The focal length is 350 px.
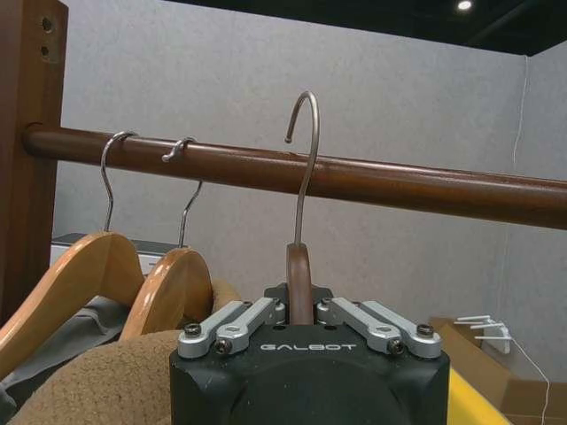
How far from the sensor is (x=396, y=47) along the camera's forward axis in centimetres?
102.3

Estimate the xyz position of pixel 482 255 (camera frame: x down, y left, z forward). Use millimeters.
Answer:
(128, -645, 1096)

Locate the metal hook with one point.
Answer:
[312,158]

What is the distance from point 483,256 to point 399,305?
0.31 meters

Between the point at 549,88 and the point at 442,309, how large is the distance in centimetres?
73.3

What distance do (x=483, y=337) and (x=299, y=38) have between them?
107.0 centimetres

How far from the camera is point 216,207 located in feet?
3.37

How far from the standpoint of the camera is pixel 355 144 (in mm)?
1040

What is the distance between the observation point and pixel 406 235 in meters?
1.07

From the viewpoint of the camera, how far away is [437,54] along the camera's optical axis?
103.3 cm

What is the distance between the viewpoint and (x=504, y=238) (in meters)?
1.09

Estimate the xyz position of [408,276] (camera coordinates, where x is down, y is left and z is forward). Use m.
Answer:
(0.193, -0.405, 1.084)

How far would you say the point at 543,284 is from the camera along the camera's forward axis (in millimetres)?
1007

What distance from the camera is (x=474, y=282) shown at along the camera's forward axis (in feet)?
3.61

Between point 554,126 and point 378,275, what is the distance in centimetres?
66.1
